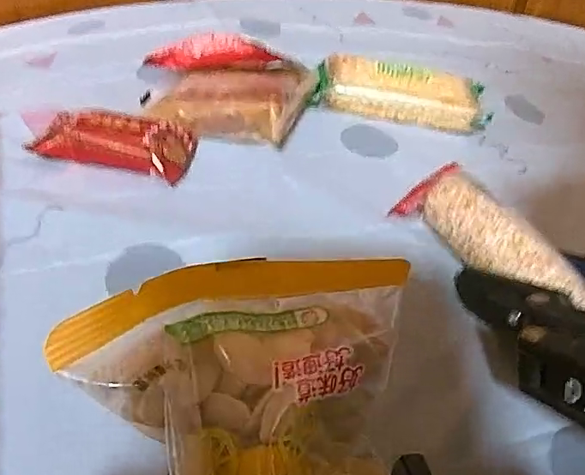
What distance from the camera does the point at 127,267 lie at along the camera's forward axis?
19.2 cm

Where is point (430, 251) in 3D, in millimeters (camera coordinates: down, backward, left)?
(5, -217, -58)

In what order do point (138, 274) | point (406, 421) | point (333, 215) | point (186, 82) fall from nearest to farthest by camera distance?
1. point (406, 421)
2. point (138, 274)
3. point (333, 215)
4. point (186, 82)

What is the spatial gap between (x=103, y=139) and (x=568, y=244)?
0.742 ft

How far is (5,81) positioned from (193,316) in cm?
29.2

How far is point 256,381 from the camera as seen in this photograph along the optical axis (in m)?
0.10

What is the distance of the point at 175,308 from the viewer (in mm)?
97

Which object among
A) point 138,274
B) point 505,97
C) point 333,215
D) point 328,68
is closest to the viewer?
point 138,274

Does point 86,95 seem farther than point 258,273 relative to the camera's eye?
Yes

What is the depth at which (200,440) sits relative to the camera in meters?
0.09

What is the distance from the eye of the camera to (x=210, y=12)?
15.35 inches

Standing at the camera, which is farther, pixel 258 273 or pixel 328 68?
pixel 328 68

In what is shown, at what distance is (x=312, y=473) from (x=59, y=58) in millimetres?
329

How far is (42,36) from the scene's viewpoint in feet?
1.17

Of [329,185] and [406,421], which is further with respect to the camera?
[329,185]

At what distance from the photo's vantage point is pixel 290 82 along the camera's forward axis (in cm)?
26.3

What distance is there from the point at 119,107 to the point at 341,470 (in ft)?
0.78

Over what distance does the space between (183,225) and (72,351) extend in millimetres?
124

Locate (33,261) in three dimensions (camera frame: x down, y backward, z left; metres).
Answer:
(0.007, -0.190, 0.102)

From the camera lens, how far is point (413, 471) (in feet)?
0.32

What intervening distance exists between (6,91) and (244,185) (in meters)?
0.18

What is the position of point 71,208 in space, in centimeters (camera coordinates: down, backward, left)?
(-1.5, -21.3, 9.5)

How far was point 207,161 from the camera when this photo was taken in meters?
0.24
